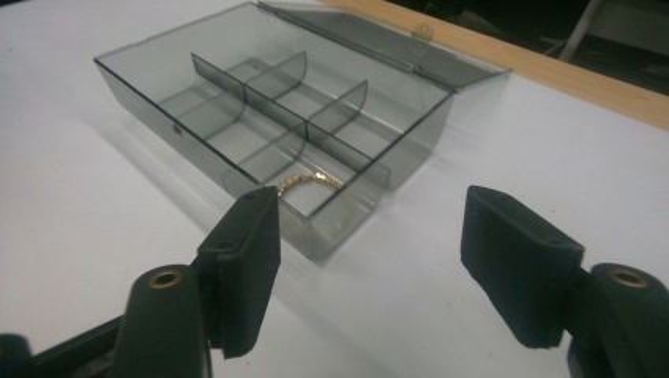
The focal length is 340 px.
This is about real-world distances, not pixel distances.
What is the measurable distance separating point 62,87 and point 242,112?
153 millimetres

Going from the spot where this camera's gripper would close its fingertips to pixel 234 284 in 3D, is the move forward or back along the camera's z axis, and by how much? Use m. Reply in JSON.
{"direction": "back", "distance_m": 0.046}

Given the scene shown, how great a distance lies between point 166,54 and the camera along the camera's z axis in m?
0.239

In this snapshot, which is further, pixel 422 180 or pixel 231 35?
pixel 231 35

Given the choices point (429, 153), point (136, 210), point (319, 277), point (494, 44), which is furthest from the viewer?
point (494, 44)

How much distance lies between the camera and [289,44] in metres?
0.269

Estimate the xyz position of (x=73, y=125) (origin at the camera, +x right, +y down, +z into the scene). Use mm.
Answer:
(-182, -44, 237)

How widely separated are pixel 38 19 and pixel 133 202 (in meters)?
0.294

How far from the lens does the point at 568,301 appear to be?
68 mm

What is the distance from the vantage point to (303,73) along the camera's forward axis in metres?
0.268

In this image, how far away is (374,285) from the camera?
0.165 metres

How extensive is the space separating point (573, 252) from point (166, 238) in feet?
0.578

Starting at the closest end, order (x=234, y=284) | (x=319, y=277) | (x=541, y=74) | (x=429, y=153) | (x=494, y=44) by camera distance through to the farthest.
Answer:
(x=234, y=284), (x=319, y=277), (x=429, y=153), (x=541, y=74), (x=494, y=44)

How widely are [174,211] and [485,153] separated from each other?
0.197 metres

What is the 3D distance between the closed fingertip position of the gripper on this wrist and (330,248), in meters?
0.065

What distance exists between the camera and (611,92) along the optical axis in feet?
1.011

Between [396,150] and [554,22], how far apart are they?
1.725m

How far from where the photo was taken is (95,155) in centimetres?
21.8

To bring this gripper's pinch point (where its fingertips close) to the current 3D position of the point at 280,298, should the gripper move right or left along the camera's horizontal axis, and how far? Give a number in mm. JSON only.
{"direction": "left", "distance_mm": 34}

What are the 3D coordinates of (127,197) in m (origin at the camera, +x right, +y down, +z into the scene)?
(-0.119, 0.005, 0.196)

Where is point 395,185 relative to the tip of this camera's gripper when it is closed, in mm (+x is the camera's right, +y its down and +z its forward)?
(26, -9, 86)

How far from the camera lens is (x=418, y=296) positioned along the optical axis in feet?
0.530

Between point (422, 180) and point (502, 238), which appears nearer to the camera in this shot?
point (502, 238)

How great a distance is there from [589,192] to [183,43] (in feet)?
0.941

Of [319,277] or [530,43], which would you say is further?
[530,43]

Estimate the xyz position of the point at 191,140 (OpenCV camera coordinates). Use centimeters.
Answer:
(-7.1, -2.4, 17.0)

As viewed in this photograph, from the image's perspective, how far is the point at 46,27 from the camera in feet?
1.090
